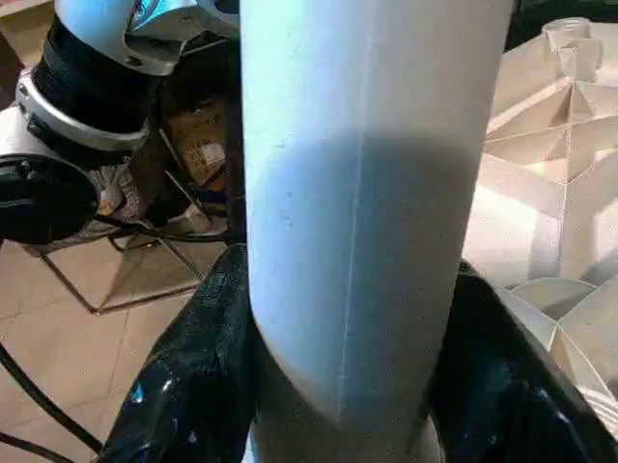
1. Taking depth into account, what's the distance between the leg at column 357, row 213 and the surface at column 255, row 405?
4.7 cm
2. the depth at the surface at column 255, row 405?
7.8 cm
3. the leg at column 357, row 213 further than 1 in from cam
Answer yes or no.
yes
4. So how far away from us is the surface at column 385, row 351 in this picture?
6.7 cm
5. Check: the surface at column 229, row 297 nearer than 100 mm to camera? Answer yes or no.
yes
